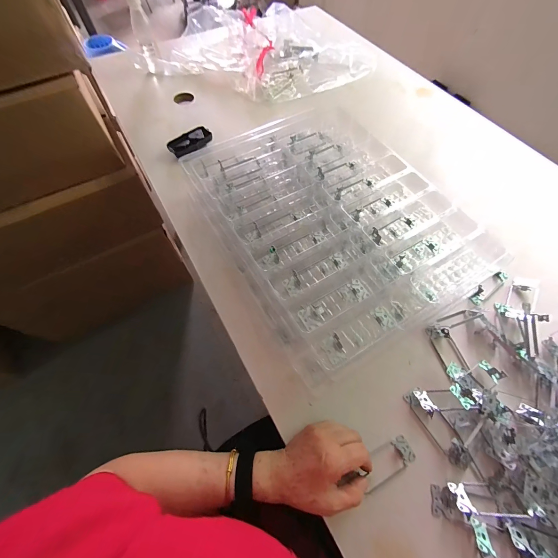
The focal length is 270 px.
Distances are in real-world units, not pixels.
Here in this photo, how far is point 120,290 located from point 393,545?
1034 mm

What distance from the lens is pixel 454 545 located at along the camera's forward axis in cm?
34.5

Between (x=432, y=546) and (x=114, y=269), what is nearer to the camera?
(x=432, y=546)

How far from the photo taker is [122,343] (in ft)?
3.203

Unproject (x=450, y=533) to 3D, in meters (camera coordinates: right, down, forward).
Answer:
(0.225, 0.332, 0.349)

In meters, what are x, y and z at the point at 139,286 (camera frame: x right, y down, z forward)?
(-0.529, 0.028, 1.014)

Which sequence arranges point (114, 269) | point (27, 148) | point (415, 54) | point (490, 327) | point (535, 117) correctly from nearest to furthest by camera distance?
point (490, 327) < point (27, 148) < point (114, 269) < point (535, 117) < point (415, 54)

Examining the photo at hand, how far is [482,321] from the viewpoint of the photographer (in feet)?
1.518

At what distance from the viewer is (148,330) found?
100.5cm

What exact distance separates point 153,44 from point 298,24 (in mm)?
457

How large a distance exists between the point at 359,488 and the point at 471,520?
6.12 inches

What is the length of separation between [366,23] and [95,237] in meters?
1.824

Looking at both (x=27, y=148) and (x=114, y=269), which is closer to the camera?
(x=27, y=148)

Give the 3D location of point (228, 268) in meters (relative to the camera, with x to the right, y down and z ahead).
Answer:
(-0.090, -0.018, 0.477)

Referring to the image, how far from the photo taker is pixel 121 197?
84.8 cm

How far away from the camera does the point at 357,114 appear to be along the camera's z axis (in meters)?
0.774

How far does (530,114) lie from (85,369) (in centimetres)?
204.3

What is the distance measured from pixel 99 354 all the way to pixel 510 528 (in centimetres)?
111.4

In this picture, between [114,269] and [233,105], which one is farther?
[114,269]

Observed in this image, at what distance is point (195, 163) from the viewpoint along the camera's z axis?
0.514 meters

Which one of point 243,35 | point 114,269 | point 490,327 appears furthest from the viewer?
point 114,269

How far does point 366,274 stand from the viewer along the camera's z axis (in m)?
0.402

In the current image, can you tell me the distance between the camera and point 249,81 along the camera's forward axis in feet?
2.535
